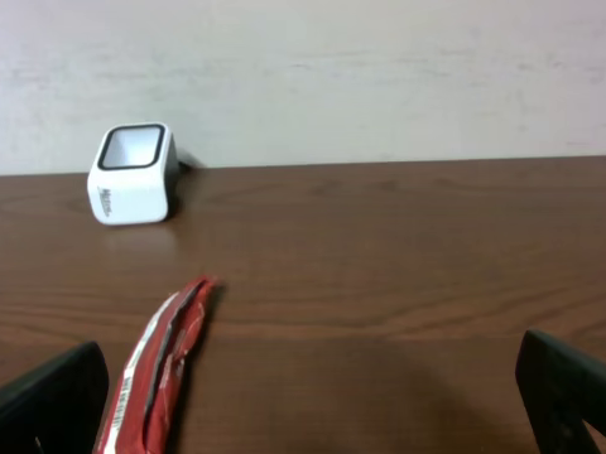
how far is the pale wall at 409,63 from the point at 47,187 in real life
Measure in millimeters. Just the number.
540
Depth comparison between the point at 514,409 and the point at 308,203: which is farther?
point at 308,203
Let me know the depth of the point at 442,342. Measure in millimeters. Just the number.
306
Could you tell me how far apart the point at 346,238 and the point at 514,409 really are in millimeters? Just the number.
223
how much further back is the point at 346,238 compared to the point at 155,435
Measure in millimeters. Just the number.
205
